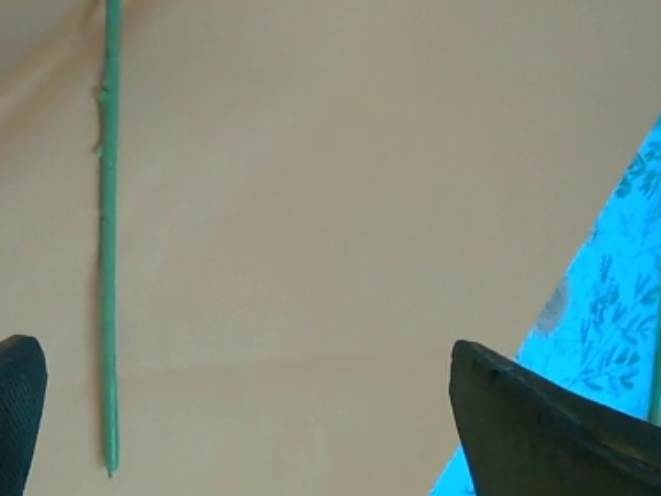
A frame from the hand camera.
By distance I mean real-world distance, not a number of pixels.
How far are the spot at pixel [397, 307] and the spot at pixel [228, 186] from each other? Use a full sentence.
Taking depth into account, the spot at pixel [397, 307] and the spot at pixel [228, 186] are 11.1 centimeters apart.
What's the camera depth reading for the spot at pixel [351, 74]? Use a full sentence.
The camera is separated from the spot at pixel [351, 74] by 29.8 centimeters.
Would the spot at pixel [397, 307] be more than 50 centimeters from the camera in this shot?
Nope
From the camera's point of view, is the spot at pixel [647, 484] more than 4 centimeters away?
Yep
Check if the spot at pixel [228, 186] is closer to camera than the spot at pixel [467, 223].
Yep
For this image, determine the depth of the spot at pixel [623, 48]. Use a full sentence.
From where the picture was taken, the spot at pixel [623, 48] is about 44.0 centimeters away.
What's the camera depth reading for the spot at pixel [351, 437]? Use a full sentence.
The camera is separated from the spot at pixel [351, 437] by 32.1 centimeters.
